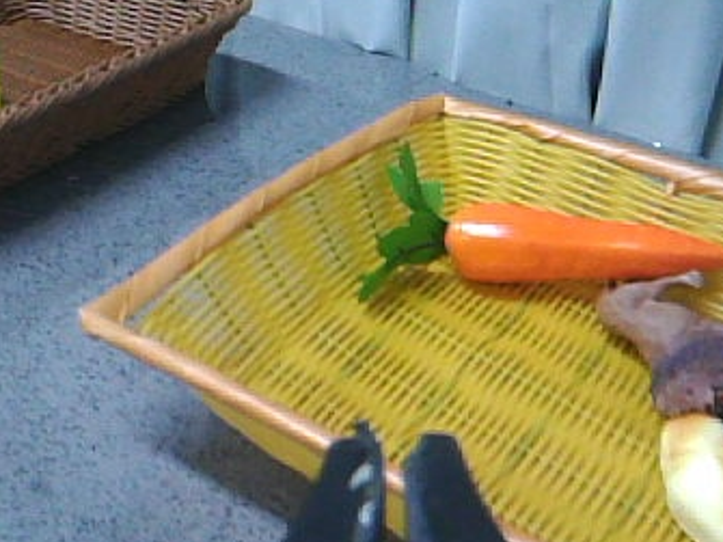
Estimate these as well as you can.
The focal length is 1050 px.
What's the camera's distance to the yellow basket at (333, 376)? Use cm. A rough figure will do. 48
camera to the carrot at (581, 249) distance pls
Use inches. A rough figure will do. 21
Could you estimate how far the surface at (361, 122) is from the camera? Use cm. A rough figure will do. 73
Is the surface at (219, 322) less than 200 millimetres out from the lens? nope
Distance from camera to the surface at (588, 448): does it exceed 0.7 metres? nope
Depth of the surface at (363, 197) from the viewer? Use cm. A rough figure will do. 55
